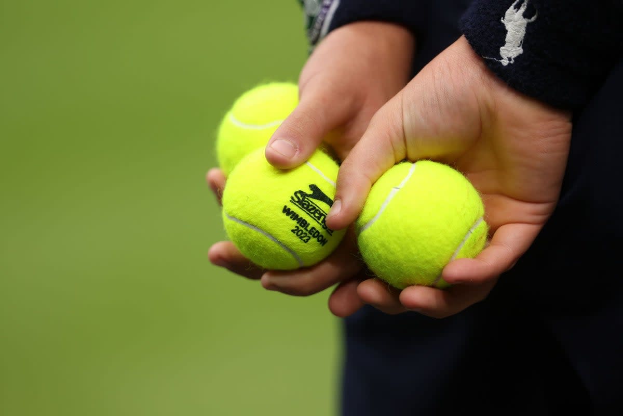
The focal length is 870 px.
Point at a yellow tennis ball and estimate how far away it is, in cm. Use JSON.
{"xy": [420, 224], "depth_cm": 43.1}
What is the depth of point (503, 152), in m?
0.449
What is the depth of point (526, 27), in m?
0.413
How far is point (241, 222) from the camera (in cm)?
46.4
